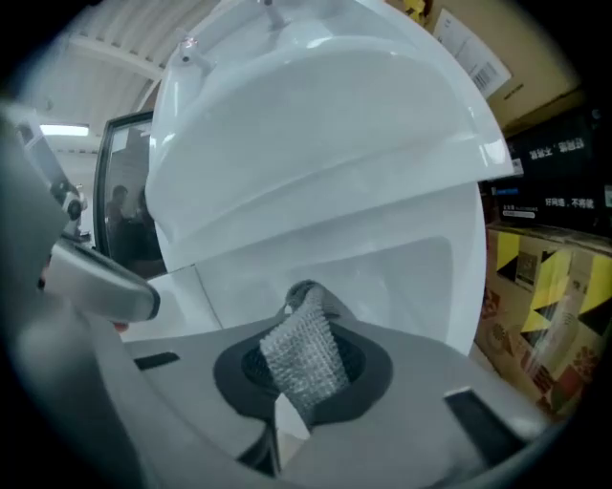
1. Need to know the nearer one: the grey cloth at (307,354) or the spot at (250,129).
grey cloth at (307,354)
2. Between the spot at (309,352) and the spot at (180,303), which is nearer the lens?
spot at (309,352)
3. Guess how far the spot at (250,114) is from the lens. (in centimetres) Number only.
9.6
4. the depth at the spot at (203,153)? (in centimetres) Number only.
11.4
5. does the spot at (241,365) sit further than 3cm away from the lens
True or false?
True
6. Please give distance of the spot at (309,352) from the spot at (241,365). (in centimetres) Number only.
3.7
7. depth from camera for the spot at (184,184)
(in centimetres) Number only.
12.2
